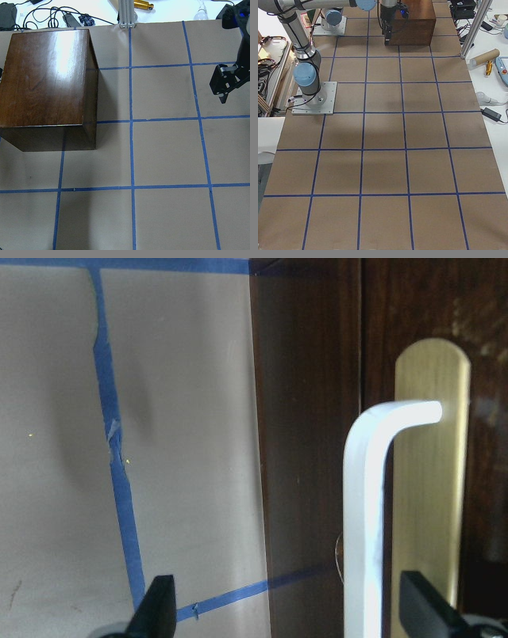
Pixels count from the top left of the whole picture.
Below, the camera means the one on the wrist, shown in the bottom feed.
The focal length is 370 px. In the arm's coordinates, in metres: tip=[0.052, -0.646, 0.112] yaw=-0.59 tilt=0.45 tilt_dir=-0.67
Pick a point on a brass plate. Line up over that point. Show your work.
Brass plate: at (433, 480)
Going straight down, the gripper lands at: (203, 508)
Offset right in the image: about 0.035 m
Offset up in the image: about 0.050 m
Image right, in the arm's axes = (cos(yaw), sin(yaw)) = (cos(-0.59), sin(-0.59)) = (0.831, -0.556)
Image up, in the arm's axes = (-sin(yaw), cos(yaw)) = (0.556, 0.831)
Move = offset right * image right + offset up * image up = 0.035 * (0.831, -0.556) + 0.050 * (0.556, 0.831) = (0.057, 0.022) m
Target = tip + move = (0.052, -0.646) + (0.057, 0.022) = (0.109, -0.624) m
Length of the move = sqrt(0.057^2 + 0.022^2) = 0.061 m
Lined up to begin with (within 0.02 m)? 0.061 >= 0.02, so no
